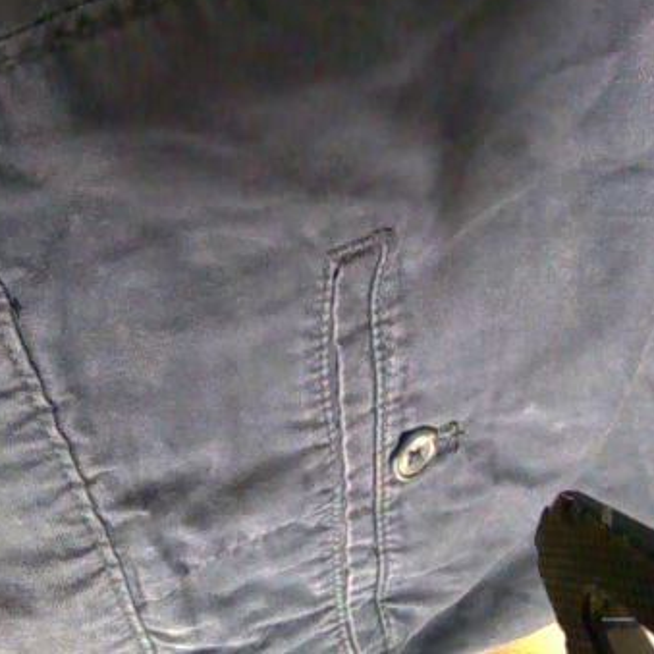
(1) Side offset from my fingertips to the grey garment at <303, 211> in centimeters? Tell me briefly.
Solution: 1.3 cm to the right.
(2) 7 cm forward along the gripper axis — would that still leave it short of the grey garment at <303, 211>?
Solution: No
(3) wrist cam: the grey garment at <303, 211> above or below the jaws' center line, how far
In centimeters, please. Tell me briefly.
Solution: Should be 3.7 cm up.
